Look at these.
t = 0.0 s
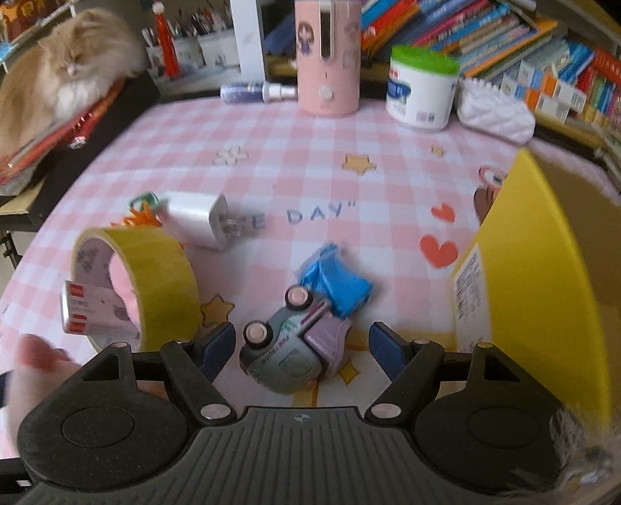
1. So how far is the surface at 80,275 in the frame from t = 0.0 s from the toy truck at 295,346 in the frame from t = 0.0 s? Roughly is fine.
15 centimetres
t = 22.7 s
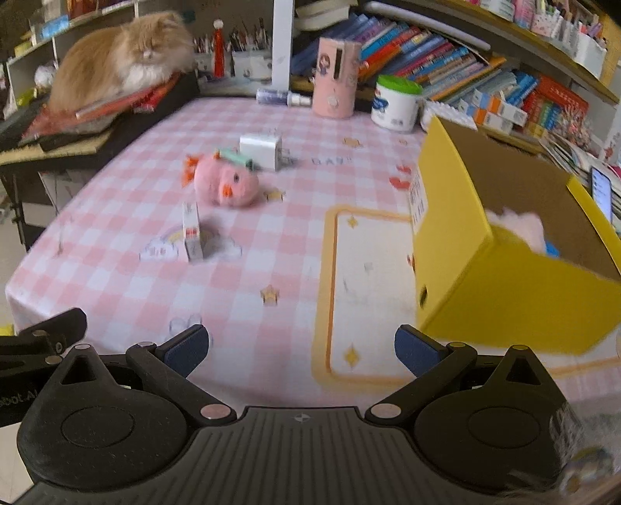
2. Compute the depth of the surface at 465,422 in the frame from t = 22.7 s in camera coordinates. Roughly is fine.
5 centimetres
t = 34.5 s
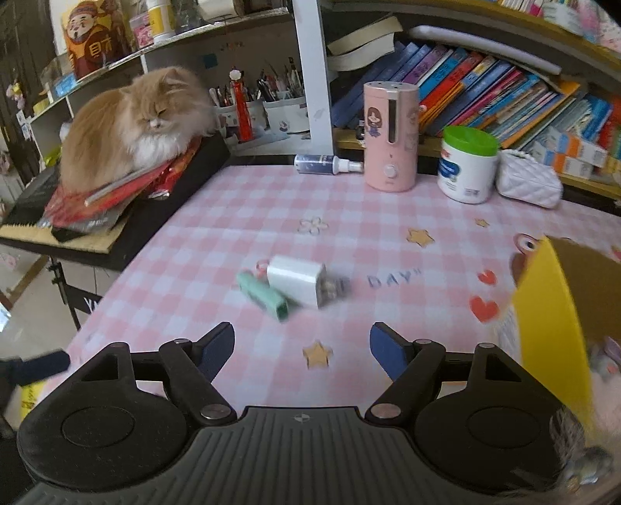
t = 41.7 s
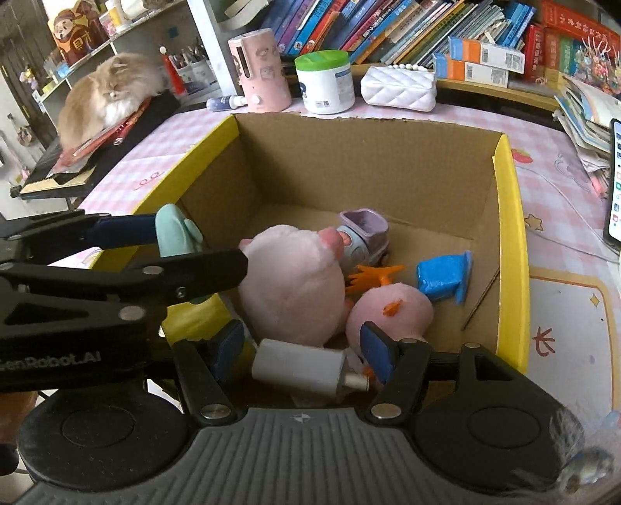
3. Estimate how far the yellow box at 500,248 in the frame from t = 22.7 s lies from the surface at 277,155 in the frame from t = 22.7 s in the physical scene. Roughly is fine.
30 centimetres
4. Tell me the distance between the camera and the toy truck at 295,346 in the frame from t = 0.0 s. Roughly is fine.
15 centimetres
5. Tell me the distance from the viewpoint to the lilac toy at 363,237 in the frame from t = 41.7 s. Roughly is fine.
23 centimetres
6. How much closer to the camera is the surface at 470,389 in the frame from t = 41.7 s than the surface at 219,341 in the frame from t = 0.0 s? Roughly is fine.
6 centimetres
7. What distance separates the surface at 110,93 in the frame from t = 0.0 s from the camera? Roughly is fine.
37 centimetres
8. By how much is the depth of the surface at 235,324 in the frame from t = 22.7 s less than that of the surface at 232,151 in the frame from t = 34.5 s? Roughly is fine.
41 centimetres
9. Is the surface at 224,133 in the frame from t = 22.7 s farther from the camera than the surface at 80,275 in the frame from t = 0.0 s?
Yes
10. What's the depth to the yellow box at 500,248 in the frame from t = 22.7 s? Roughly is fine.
14 centimetres
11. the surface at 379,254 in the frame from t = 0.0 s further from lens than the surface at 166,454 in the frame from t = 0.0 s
Yes
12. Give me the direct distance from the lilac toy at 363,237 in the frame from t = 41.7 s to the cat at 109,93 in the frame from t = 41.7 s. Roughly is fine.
74 centimetres
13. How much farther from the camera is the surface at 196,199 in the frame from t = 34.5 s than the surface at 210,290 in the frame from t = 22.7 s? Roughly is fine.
25 centimetres
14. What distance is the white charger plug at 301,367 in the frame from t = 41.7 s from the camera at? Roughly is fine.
13 centimetres
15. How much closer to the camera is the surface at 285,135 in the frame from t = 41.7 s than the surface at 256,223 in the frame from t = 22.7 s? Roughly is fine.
6 centimetres
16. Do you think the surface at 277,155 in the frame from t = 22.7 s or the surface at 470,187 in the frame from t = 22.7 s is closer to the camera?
The surface at 470,187 in the frame from t = 22.7 s
